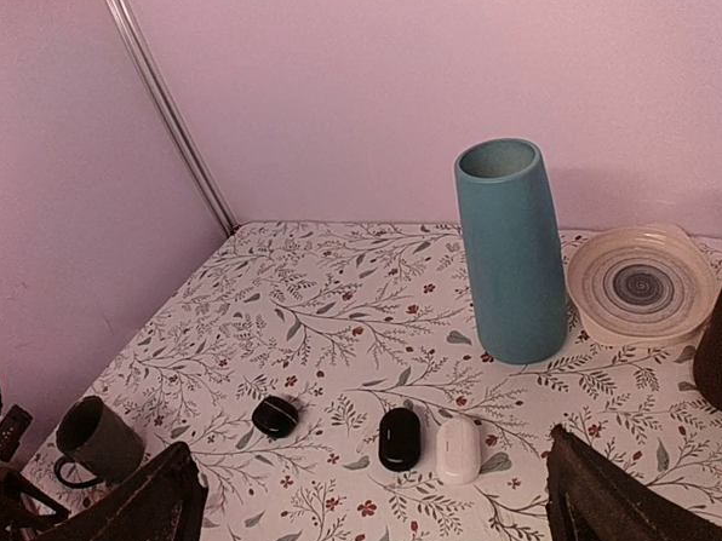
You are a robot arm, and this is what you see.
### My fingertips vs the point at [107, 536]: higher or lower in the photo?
Higher

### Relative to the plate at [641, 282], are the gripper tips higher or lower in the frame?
Lower

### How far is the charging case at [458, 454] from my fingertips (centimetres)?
26.6 centimetres

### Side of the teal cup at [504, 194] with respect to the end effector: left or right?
Right

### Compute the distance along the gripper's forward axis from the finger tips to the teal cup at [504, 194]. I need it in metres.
0.212 metres

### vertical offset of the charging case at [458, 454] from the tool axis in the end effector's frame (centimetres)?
Down 20.2 centimetres

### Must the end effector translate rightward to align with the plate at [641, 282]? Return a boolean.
True

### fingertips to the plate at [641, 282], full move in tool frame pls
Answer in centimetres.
Right 31.4 centimetres, down 11.2 centimetres and forward 28.7 centimetres

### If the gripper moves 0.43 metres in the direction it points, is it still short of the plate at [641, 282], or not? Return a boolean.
False

